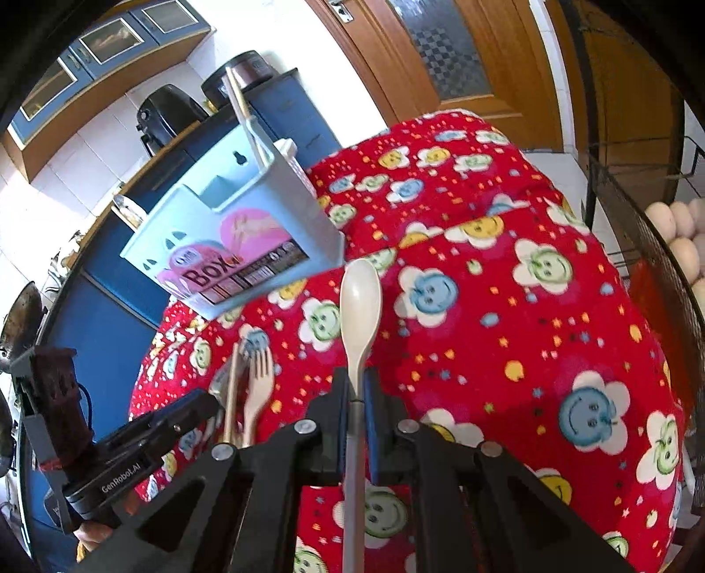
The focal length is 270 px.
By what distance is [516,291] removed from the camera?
127 millimetres

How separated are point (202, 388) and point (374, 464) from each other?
219 mm

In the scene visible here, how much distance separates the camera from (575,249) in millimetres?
120

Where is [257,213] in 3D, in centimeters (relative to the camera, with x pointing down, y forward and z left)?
(-6.5, 17.4, 6.7)

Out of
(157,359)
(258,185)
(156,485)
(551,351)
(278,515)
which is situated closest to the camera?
(278,515)

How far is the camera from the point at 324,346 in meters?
0.176

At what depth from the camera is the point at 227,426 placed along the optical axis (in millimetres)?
163

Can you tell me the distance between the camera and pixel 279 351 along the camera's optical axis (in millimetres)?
197

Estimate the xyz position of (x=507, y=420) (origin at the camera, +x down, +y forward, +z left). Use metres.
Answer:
(0.049, 0.096, -0.067)

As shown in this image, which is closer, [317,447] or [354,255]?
[317,447]

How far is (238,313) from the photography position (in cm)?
23.7

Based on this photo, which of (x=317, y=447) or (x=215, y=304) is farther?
(x=215, y=304)

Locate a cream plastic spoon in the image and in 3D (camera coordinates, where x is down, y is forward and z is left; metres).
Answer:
[359, 309], at (0.001, 0.135, -0.003)

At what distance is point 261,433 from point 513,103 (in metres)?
1.394

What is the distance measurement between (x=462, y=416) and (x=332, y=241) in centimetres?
17.5

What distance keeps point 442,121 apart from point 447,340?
300 millimetres

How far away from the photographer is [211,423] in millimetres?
192

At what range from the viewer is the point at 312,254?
21.1 centimetres
